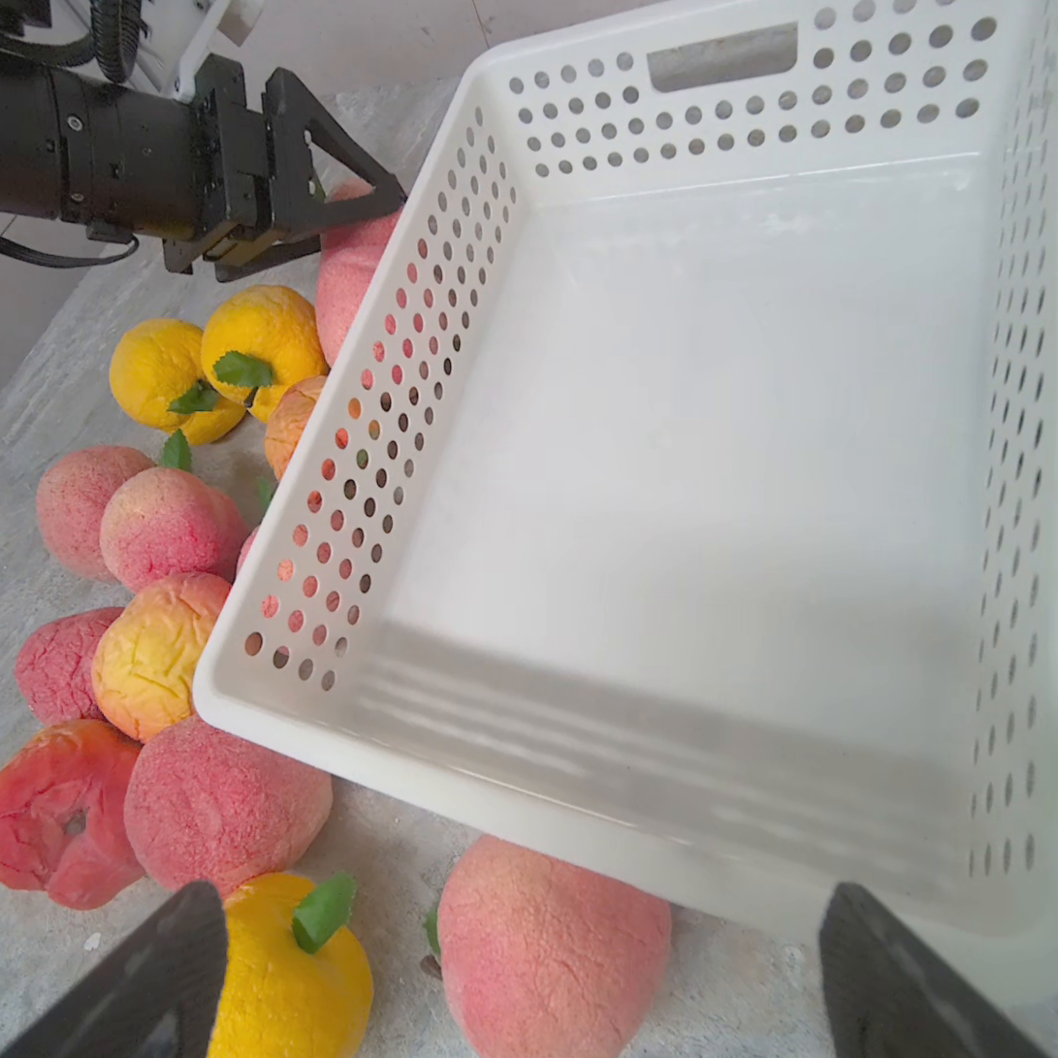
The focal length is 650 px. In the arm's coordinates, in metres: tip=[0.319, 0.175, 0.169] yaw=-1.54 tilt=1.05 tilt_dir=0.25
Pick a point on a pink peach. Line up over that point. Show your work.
Pink peach: at (551, 960)
Going straight down, the gripper lands at: (689, 939)
Gap right in the image ≈ -0.029 m
Gap up in the image ≈ -0.006 m
Image right, in the arm's axes = (cos(yaw), sin(yaw)) = (cos(-1.54), sin(-1.54)) = (0.031, -1.000)
Image up, in the arm's axes = (-sin(yaw), cos(yaw)) = (1.000, 0.031)
Move = gap right · image right + gap up · image up = -0.029 · (0.031, -1.000) + (-0.006) · (1.000, 0.031) = (-0.007, 0.029) m
New position = tip + move = (0.319, 0.175) + (-0.007, 0.029) = (0.312, 0.204) m
Distance to move = √((-0.007)² + 0.029²) = 0.030 m
Already lined up (within 0.02 m)? 0.030 ≥ 0.02, so no
